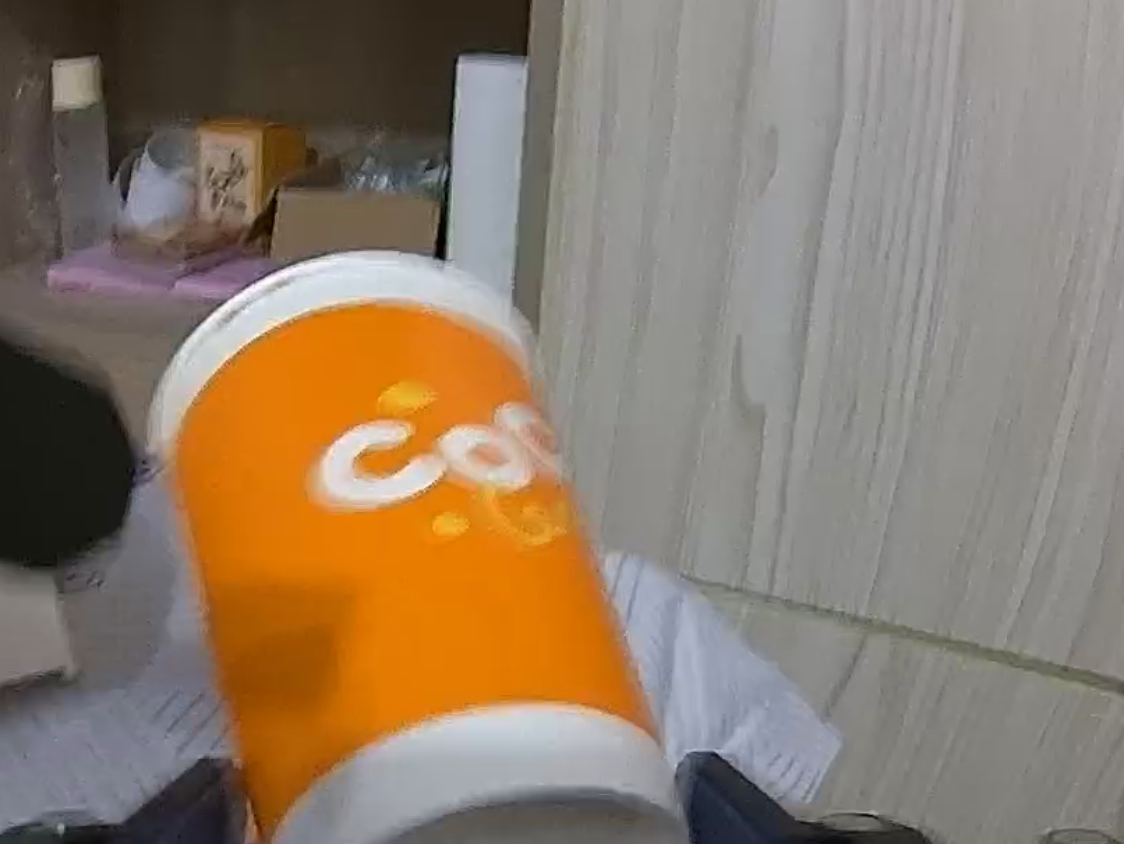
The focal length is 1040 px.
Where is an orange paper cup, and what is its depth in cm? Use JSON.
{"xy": [462, 787], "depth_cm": 11.4}
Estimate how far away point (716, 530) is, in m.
0.489
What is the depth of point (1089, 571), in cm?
42.5
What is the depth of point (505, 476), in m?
0.147
